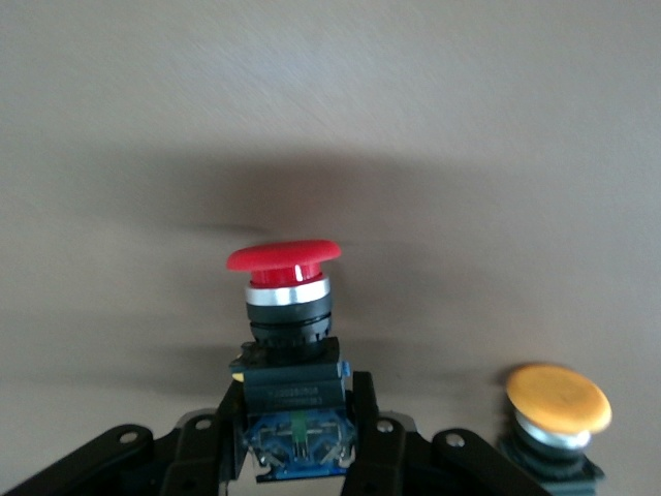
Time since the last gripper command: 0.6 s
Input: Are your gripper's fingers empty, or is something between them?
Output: Something is between them.
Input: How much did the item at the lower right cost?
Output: I can't tell from the photo.
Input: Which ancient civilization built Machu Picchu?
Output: The Inca.
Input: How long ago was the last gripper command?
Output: 0.6 seconds ago.
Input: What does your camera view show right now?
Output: Black gripper fingers are around a red mushroom-shaped push button with a clear blue block at its base, with a similar yellow-orange-topped button to the right on a plain greyish surface.
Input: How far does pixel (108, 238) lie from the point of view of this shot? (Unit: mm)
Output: 162
